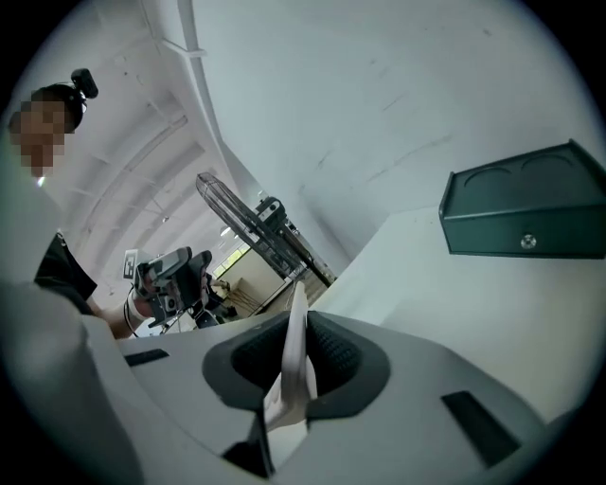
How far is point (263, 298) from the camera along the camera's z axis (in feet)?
9.07

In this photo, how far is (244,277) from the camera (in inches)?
104.30

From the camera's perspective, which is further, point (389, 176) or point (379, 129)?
point (389, 176)

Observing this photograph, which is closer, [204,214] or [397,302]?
[397,302]

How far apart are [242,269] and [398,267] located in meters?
2.78

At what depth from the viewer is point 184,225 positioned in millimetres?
4399

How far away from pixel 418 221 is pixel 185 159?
476.4cm

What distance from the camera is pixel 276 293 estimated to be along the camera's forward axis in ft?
9.38

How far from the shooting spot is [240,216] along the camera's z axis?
0.41m

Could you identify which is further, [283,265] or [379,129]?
[283,265]

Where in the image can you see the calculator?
[294, 355]

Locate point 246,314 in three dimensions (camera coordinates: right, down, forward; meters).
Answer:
(-1.093, 1.529, 2.613)

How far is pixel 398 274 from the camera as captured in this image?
0.778 ft

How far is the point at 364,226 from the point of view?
23.59 inches

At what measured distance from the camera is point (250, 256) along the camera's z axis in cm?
267.3

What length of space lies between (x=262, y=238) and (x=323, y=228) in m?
0.63

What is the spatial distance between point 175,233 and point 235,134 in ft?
17.36

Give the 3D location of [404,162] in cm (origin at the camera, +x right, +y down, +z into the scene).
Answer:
(25.2, -18.7, 27.5)
